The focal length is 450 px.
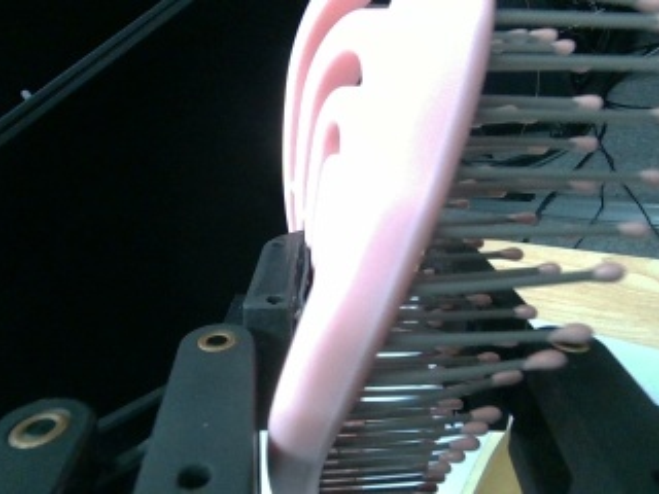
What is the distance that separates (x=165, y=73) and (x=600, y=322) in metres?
0.97

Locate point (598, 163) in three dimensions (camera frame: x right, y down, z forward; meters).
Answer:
(0.793, -0.246, 1.329)

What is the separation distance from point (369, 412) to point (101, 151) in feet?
3.34

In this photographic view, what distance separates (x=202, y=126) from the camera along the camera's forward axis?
3.476 ft

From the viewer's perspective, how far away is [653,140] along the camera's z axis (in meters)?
1.27

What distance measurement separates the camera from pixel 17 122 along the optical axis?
846mm

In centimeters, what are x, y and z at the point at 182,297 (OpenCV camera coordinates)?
(-35.8, 12.2, 108.0)

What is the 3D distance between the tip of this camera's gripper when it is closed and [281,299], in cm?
3.4

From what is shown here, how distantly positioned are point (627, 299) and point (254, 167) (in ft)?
3.10

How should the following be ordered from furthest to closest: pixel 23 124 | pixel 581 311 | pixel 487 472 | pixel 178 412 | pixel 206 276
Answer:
pixel 206 276
pixel 23 124
pixel 581 311
pixel 487 472
pixel 178 412

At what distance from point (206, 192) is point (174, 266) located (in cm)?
19.6

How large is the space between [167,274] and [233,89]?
1.567ft

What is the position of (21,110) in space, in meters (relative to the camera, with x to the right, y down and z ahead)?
(-0.594, -0.264, 0.844)

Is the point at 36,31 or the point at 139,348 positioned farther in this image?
the point at 139,348

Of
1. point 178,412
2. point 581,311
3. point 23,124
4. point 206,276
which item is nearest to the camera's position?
point 178,412

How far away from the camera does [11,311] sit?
0.87 meters

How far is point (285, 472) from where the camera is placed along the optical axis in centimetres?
6.2

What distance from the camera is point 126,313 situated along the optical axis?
1.00 meters

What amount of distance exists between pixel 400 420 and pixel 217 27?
3.731ft

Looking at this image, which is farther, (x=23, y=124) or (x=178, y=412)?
(x=23, y=124)

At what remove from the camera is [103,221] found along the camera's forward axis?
955mm

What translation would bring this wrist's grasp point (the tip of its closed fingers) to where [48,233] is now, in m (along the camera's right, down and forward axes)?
(-0.579, -0.034, 0.782)

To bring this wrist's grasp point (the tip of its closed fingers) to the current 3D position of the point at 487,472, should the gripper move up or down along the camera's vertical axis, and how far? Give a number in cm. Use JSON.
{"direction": "down", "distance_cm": 10.0}

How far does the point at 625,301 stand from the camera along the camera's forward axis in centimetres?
35.7

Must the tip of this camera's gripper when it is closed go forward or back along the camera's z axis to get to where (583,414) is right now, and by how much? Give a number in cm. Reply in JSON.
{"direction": "back", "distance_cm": 5.5}

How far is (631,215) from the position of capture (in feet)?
3.75

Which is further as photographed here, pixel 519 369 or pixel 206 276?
pixel 206 276
